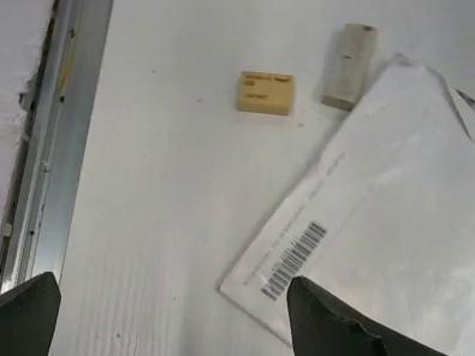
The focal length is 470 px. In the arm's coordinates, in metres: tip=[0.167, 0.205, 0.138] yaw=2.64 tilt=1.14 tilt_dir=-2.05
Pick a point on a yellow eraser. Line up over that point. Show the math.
Yellow eraser: pixel (265, 93)
Spot straight below the gripper: (190, 318)
Error right in the picture: about 0.046 m
Error up in the picture: about 0.135 m
Picture right, in the arm's axes = (cos(yaw), sin(yaw)) = (cos(2.64), sin(2.64)) = (-0.877, 0.481)
Picture up, in the arm's axes = (-sin(yaw), cos(yaw)) = (-0.481, -0.877)
Move = error right * picture right + error up * picture up = 0.046 * (-0.877, 0.481) + 0.135 * (-0.481, -0.877) = (-0.105, -0.096) m
New position = tip + move = (0.167, 0.205) + (-0.105, -0.096) = (0.062, 0.109) m
Distance to move = sqrt((-0.105)^2 + (-0.096)^2) = 0.142 m
Lined up already (within 0.02 m)? 0.142 >= 0.02, so no
